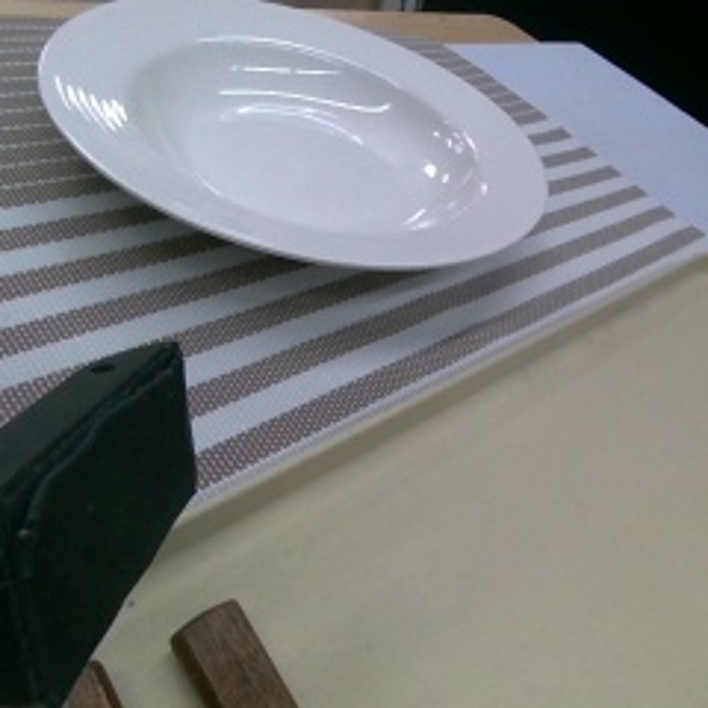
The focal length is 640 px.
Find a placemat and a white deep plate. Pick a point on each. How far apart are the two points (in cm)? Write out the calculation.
Placemat: pixel (4, 272), depth ≈ 20.7 cm
White deep plate: pixel (255, 113), depth ≈ 31.1 cm
Difference across the image ≈ 10.5 cm
Depth difference = 31.1 - 20.7 = 10.4 cm
Distance = sqrt(difference across the image^2 + depth difference^2) = sqrt(10.5^2 + 10.4^2) = 14.8 cm
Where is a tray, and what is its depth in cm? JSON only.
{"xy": [561, 541], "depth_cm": 20.2}
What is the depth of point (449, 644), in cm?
16.8
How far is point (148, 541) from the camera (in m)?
0.075
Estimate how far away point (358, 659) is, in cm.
15.8
